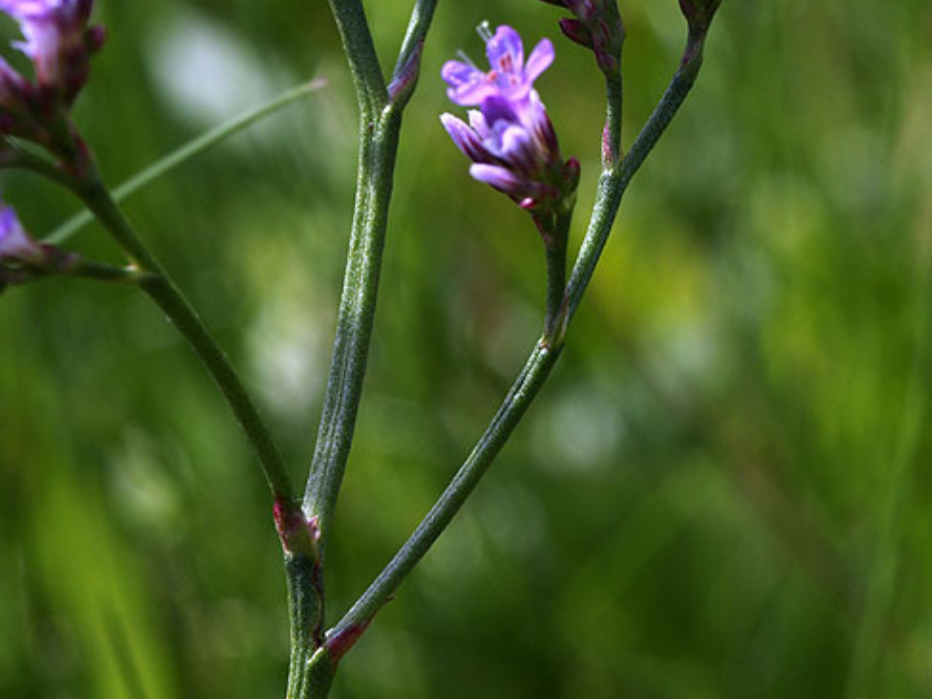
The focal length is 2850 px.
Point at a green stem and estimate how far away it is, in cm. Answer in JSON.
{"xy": [535, 361], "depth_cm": 15.7}
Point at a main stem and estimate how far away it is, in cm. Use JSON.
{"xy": [342, 386], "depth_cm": 15.7}
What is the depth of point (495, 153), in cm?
16.6
